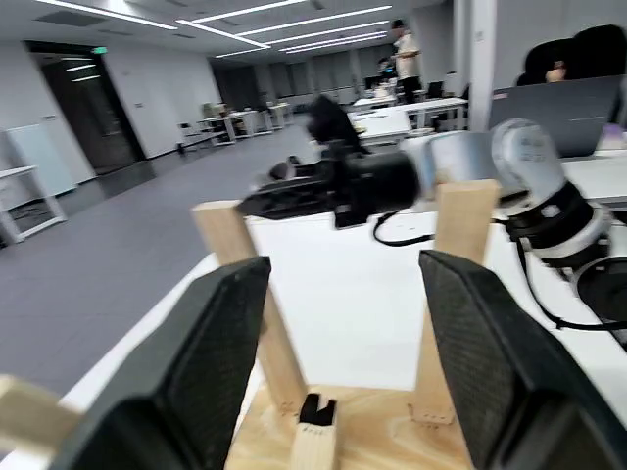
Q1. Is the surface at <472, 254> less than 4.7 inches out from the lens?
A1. No.

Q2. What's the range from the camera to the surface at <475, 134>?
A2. Depth: 23.3 centimetres.

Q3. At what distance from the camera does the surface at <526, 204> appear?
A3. 24.4 centimetres.

